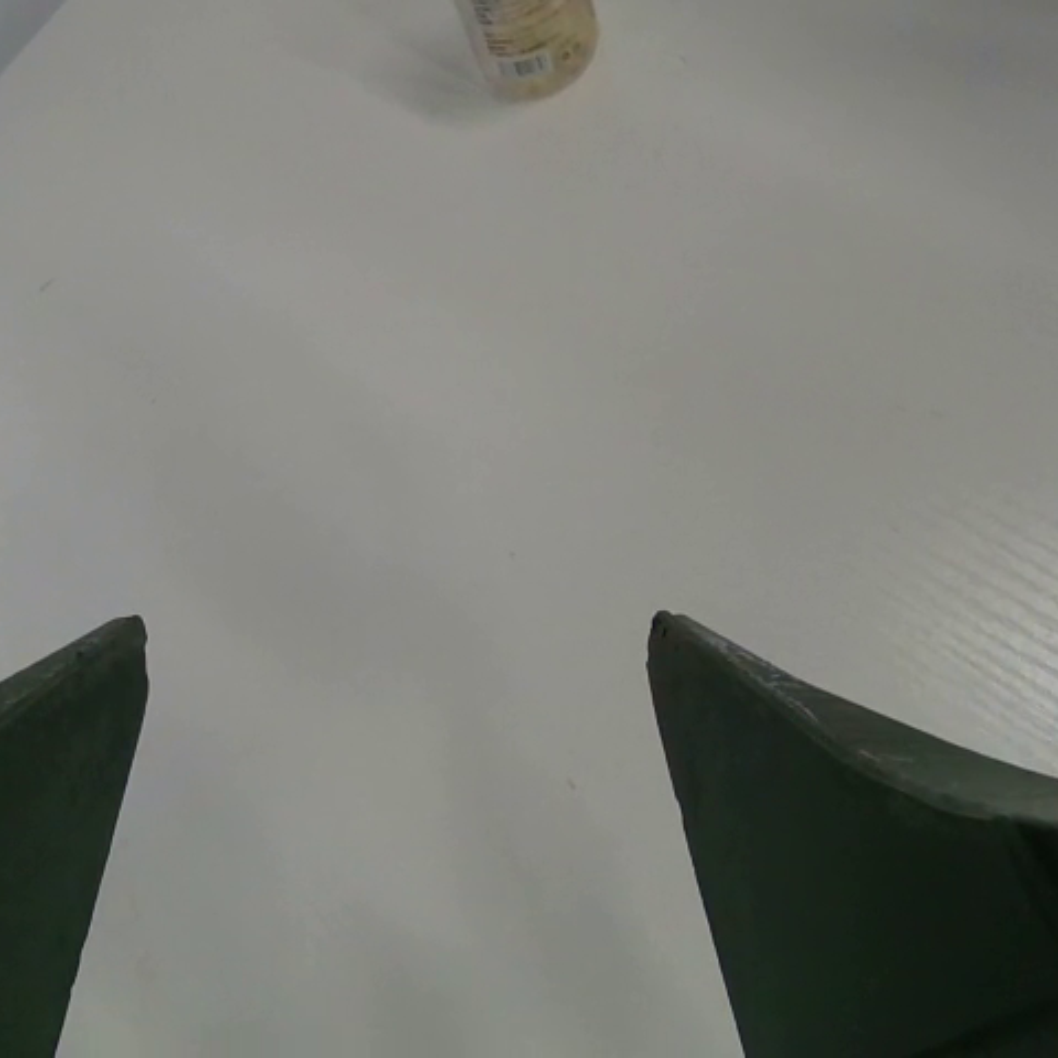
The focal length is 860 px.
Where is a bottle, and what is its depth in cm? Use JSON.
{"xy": [536, 45], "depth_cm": 33.2}
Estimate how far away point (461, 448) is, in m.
0.312
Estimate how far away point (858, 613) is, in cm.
24.5
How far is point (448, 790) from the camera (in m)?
0.273
